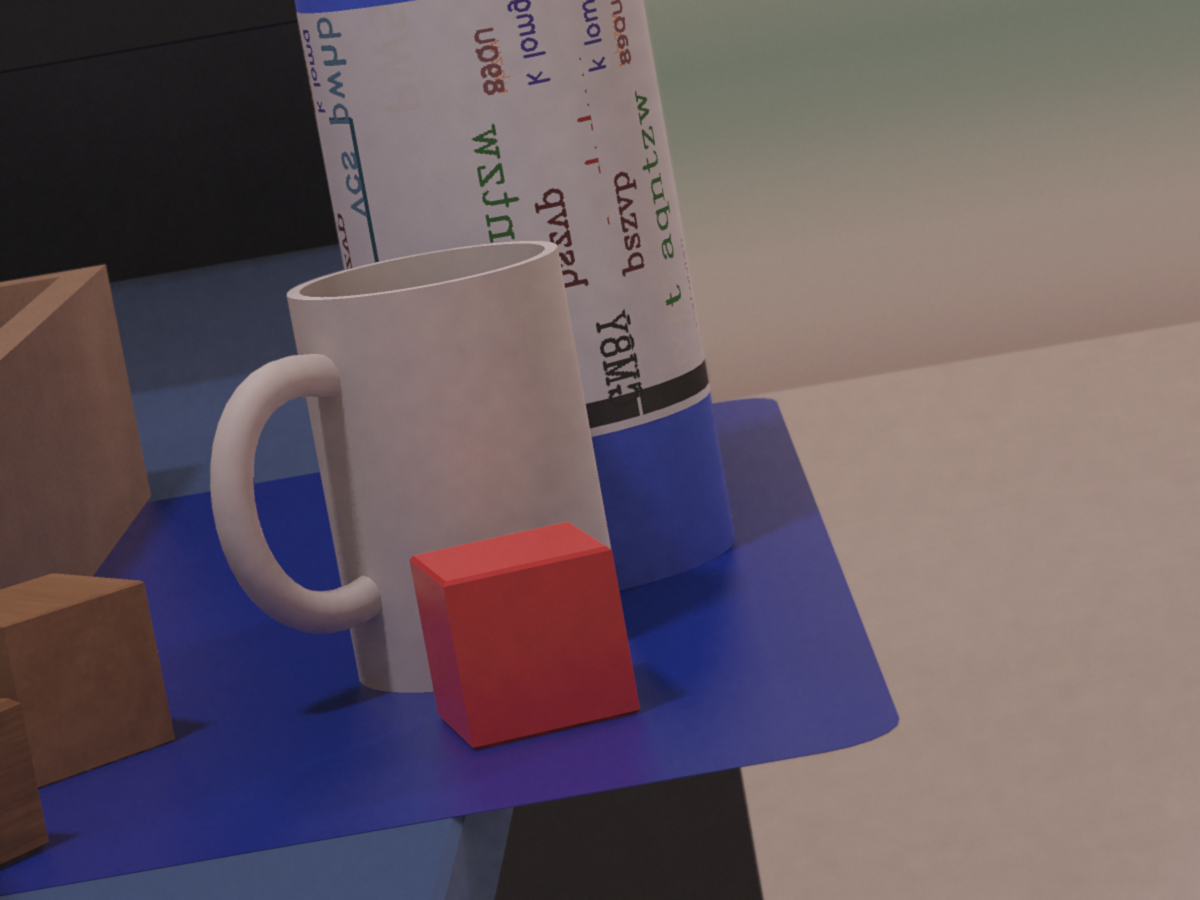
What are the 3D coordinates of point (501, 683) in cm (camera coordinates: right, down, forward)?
(-2.2, 5.1, 90.2)

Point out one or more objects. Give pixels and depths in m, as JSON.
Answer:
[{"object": "mug", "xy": [415, 435], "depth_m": 0.954}, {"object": "cube", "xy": [524, 634], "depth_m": 0.902}]

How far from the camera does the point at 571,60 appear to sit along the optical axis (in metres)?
1.025

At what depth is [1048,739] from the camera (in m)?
3.532

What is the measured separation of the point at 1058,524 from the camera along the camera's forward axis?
14.370 ft

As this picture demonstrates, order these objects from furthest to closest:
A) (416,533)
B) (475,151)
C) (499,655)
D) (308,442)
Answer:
1. (308,442)
2. (475,151)
3. (416,533)
4. (499,655)

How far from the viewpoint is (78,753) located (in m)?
0.946

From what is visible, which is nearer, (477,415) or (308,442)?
(477,415)

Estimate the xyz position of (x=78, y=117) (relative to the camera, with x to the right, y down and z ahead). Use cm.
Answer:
(-24.0, -15.3, 189.9)

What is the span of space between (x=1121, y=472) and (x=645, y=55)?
11.779 ft

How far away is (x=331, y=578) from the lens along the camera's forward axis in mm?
1124

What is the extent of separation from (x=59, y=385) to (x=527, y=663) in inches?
12.68

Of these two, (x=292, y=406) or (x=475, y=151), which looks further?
(x=292, y=406)

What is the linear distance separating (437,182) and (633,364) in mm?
68

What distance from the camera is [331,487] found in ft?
3.199

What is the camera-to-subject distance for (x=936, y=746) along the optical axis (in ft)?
11.724

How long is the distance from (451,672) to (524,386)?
0.270 ft

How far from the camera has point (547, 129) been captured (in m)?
1.023
